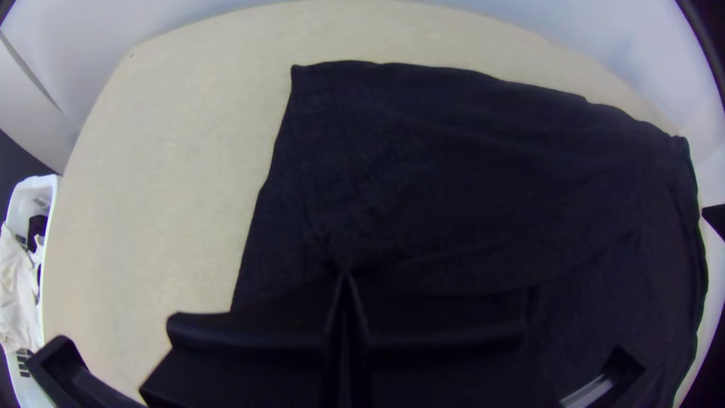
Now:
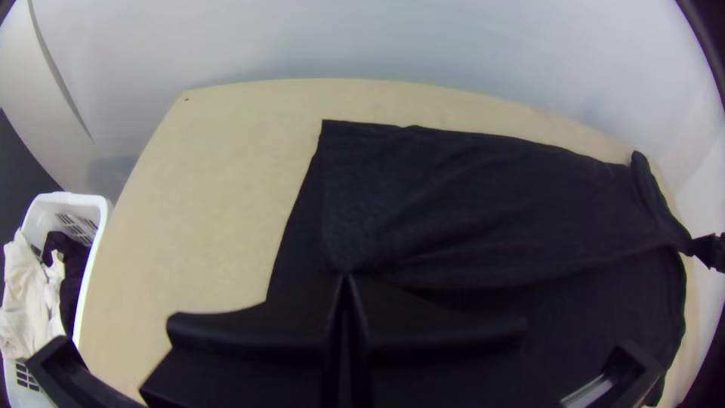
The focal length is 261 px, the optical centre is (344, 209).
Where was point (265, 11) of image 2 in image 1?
out of view
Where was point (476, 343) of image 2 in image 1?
on the gripper
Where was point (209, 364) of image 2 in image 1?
on the gripper
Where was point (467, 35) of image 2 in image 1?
out of view
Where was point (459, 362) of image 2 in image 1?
on the gripper
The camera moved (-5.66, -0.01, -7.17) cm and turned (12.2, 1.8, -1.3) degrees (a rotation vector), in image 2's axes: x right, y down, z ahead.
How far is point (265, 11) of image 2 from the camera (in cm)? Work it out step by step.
In image 1: out of view, so can't triangulate
Depth by eye ≈ 26.3 cm
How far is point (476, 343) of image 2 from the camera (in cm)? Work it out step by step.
In image 1: it moves with the camera, so can't triangulate
Depth by eye ≈ 3.8 cm
